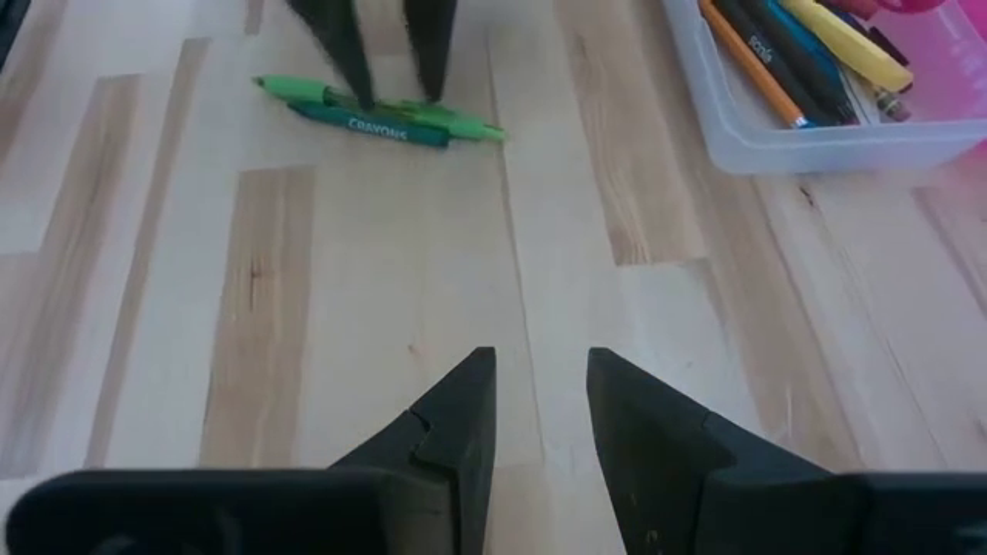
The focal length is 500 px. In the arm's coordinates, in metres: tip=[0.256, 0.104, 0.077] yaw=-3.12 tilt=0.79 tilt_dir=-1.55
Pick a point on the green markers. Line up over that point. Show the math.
Green markers: at (378, 114)
Where the gripper would land: (521, 432)
Gap right in the picture ~ -0.072 m
Gap up in the picture ~ 0.158 m
Picture right, in the arm's axes = (cos(yaw), sin(yaw)) = (cos(-3.12), sin(-3.12)) = (-1.000, -0.022)
Picture up, in the arm's axes = (-sin(yaw), cos(yaw)) = (0.022, -1.000)
Move = gap right * picture right + gap up * picture up = -0.072 * (-1.000, -0.022) + 0.158 * (0.022, -1.000) = (0.075, -0.156) m
Target = tip + move = (0.256, 0.104) + (0.075, -0.156) = (0.331, -0.052) m
Distance to move = sqrt(0.075**2 + (-0.156)**2) = 0.173 m
Lined up already (within 0.02 m)? 0.173 >= 0.02, so no
